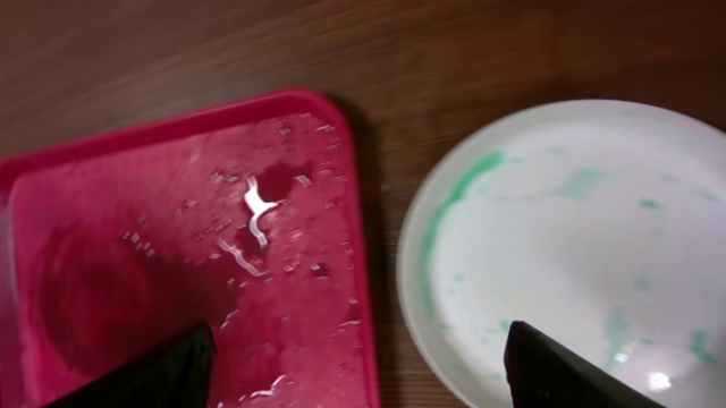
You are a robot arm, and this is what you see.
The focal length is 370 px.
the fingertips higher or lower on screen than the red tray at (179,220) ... lower
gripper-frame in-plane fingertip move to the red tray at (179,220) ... left by 152mm, down by 70mm
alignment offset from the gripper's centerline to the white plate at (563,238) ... right by 117mm, down by 36mm
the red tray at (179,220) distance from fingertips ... 262mm
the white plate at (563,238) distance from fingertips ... 166mm
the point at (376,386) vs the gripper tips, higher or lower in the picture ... lower
